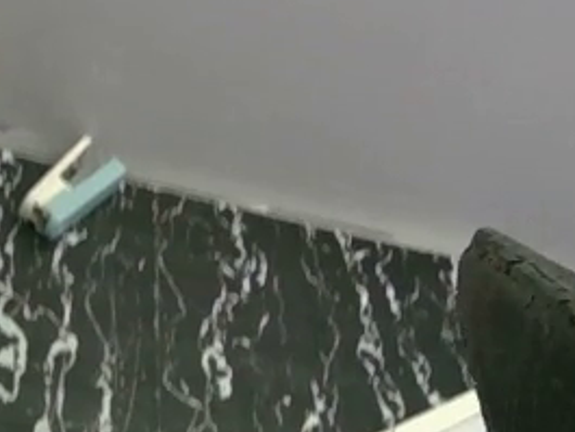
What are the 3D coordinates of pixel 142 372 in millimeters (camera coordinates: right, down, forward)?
(-114, 120, 733)

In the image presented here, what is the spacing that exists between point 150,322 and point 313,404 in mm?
152

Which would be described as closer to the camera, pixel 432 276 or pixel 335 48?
pixel 335 48

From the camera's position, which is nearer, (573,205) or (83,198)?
(83,198)

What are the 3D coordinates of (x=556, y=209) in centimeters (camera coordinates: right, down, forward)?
(27.5, -0.9, 100.4)

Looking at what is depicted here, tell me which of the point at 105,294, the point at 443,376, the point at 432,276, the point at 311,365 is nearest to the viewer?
the point at 105,294

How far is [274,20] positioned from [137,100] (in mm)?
142

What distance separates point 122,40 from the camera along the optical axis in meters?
0.757

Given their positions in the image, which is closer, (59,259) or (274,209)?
(59,259)

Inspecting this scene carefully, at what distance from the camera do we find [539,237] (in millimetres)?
1035

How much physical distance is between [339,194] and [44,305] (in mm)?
333

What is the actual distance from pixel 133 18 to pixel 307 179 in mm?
256

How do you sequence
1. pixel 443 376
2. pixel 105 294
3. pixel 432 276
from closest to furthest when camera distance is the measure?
1. pixel 105 294
2. pixel 443 376
3. pixel 432 276

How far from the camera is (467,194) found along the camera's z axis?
96.4 cm

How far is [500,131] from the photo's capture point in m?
0.903

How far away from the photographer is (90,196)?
30.60 inches

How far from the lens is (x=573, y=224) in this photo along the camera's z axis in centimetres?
102.6

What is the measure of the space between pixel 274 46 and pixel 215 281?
209 millimetres

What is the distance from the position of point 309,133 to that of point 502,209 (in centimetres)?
23.4

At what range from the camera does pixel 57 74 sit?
77.4cm

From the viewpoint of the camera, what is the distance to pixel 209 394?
0.753 meters

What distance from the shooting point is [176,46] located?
0.771m

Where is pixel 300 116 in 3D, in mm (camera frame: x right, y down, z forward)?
(10, -91, 850)
